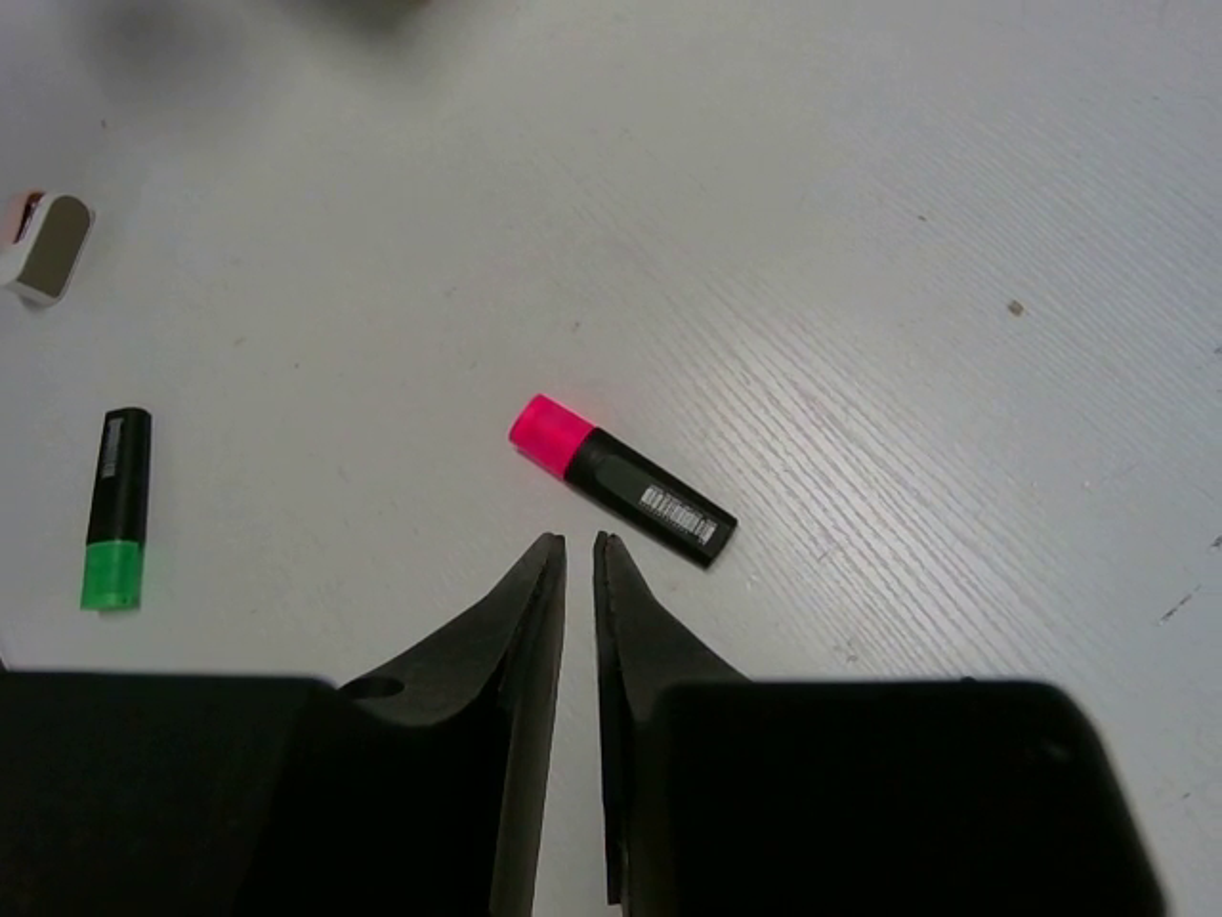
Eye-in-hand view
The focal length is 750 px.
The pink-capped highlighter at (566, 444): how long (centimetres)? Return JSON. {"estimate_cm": 10.5}
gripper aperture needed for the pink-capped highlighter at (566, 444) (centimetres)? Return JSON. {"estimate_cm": 2.6}
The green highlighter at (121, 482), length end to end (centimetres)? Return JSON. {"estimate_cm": 10.6}
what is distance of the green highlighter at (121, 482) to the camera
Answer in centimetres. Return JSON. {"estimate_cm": 38.0}
